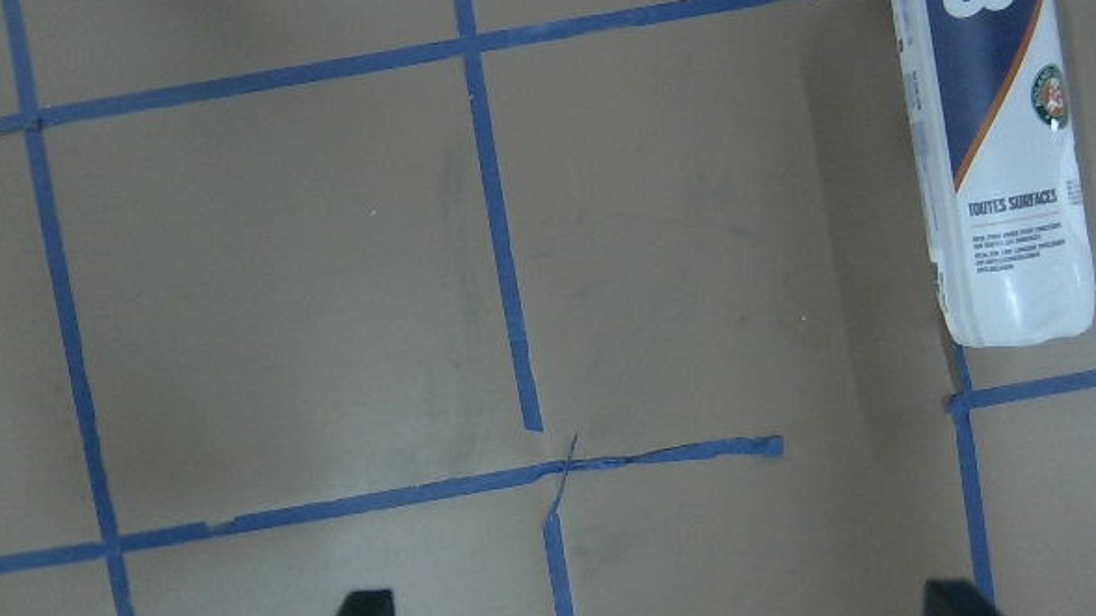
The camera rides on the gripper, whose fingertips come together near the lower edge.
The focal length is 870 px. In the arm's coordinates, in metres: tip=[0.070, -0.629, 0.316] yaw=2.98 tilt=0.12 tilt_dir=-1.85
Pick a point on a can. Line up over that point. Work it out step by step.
Can: at (987, 123)
Going straight down, the gripper lands at: (606, 397)
Error right in the image ~ 0.184 m
Error up in the image ~ 0.135 m
Image right, in the arm's axes = (cos(yaw), sin(yaw)) = (cos(2.98), sin(2.98)) = (-0.987, 0.161)
Image up, in the arm's axes = (-sin(yaw), cos(yaw)) = (-0.161, -0.987)
Move = error right * image right + error up * image up = 0.184 * (-0.987, 0.161) + 0.135 * (-0.161, -0.987) = (-0.203, -0.104) m
New position = tip + move = (0.070, -0.629) + (-0.203, -0.104) = (-0.133, -0.733) m
Length of the move = sqrt((-0.203)**2 + (-0.104)**2) = 0.228 m
Lined up before moving (within 0.02 m)? 0.228 >= 0.02, so no
